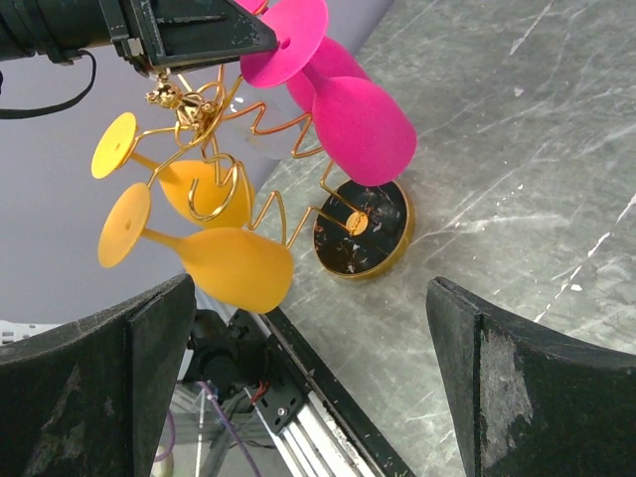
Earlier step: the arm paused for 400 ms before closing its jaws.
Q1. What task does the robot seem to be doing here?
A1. It seems to be hanging a pink stemmed glass on a gold wire rack or taking it off.

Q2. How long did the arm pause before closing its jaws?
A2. The arm paused for 400 ms.

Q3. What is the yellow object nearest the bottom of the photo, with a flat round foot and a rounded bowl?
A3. It is a yellow stemmed cup shaped like a wine glass.

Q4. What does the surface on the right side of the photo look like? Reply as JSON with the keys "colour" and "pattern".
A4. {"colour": "grey", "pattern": "marble-like with white veins"}

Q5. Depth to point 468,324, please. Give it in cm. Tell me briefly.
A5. From where the picture was taken, point 468,324 is about 10.8 cm away.

